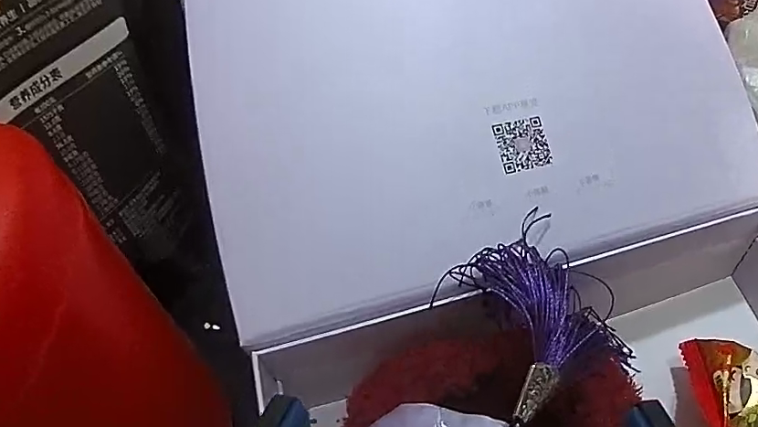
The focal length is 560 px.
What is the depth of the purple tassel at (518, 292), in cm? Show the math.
Physical span ≈ 4.5 cm
Edge pixels: (492, 247), (566, 375)
Apparent span = √((566 − 492)² + (375 − 247)²) = 148 px
Depth = focal length × physical span / apparent span = 560 × 4.5 / 148 = 17.0 cm
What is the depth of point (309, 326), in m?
0.180
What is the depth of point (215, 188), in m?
0.181
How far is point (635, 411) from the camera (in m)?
0.110
